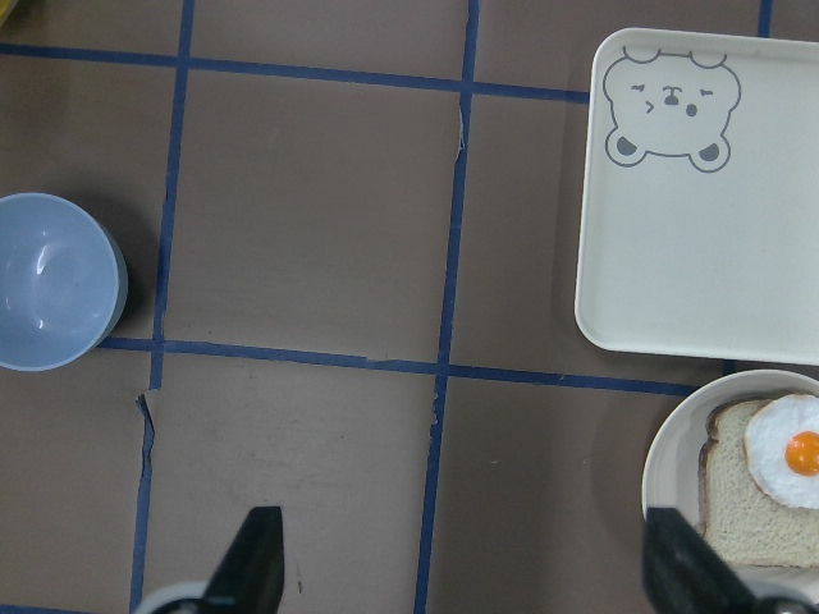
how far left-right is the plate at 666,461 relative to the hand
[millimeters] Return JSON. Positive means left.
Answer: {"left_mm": -197}
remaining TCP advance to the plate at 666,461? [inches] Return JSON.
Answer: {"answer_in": 12.7}
